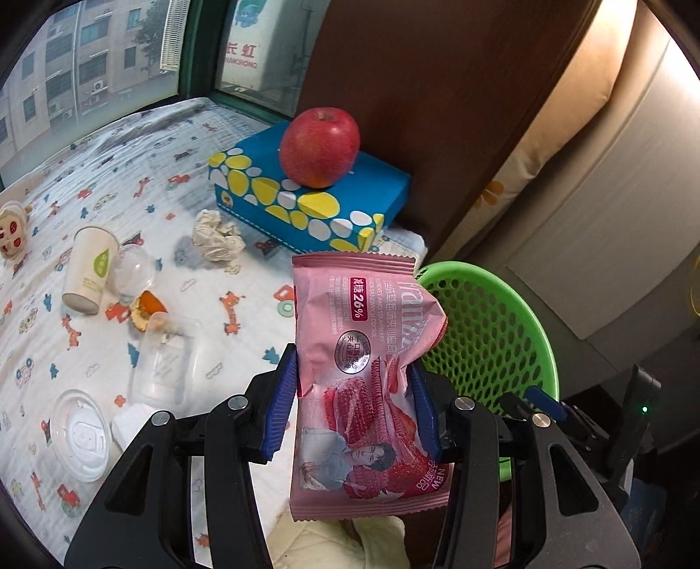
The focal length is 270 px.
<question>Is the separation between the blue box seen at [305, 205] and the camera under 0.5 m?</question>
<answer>yes</answer>
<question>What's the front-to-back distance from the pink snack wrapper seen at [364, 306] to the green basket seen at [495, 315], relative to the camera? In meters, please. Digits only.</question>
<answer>0.251</answer>
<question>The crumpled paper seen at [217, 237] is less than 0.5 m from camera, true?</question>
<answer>yes</answer>
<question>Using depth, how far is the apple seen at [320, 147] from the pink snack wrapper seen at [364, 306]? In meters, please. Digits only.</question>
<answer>0.183</answer>
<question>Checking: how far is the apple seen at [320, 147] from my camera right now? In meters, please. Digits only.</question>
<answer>0.231</answer>
